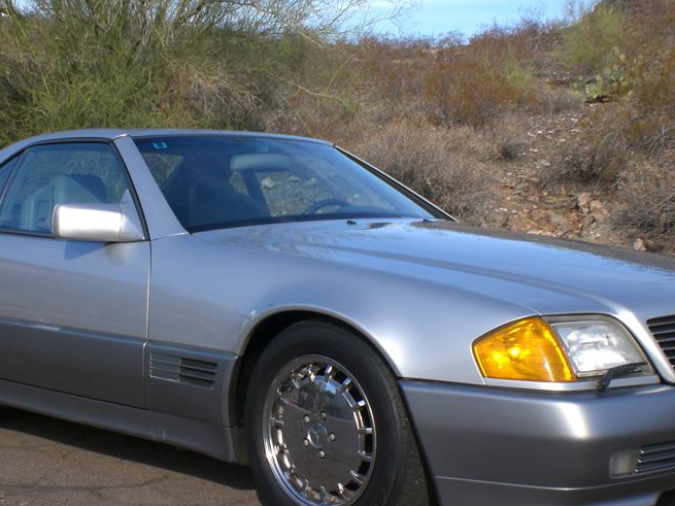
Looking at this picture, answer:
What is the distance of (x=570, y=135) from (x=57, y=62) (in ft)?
20.7

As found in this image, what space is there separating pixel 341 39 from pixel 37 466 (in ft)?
32.8

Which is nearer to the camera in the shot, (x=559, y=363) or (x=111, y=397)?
(x=559, y=363)

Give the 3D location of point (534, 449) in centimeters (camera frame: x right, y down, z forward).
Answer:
(60, 60, 332)

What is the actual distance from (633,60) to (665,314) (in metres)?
11.5

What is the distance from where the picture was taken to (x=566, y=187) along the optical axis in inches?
490

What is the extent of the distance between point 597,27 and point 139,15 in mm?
11094

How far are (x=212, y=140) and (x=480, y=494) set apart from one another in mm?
2329

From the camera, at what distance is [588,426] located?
327cm

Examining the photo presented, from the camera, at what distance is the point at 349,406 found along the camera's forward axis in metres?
3.68

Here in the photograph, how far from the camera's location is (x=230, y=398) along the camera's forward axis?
403 centimetres

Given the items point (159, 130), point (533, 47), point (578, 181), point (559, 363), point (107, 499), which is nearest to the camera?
point (559, 363)

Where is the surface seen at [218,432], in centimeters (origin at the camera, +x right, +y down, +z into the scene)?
(-44, 67, 409)

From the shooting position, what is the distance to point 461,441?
11.2 ft

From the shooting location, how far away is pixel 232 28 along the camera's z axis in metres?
13.9

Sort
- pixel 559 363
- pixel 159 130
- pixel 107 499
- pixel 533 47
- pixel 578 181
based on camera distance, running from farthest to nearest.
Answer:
1. pixel 533 47
2. pixel 578 181
3. pixel 159 130
4. pixel 107 499
5. pixel 559 363

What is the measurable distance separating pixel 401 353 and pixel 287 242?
2.93ft

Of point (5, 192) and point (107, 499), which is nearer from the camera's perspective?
point (107, 499)

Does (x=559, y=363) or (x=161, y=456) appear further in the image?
(x=161, y=456)

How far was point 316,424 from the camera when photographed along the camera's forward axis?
3.78 metres

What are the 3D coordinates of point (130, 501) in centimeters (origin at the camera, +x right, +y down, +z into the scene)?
(-82, 98, 432)

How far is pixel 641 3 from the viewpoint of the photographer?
19.4m

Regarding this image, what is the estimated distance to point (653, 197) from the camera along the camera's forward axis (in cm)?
996
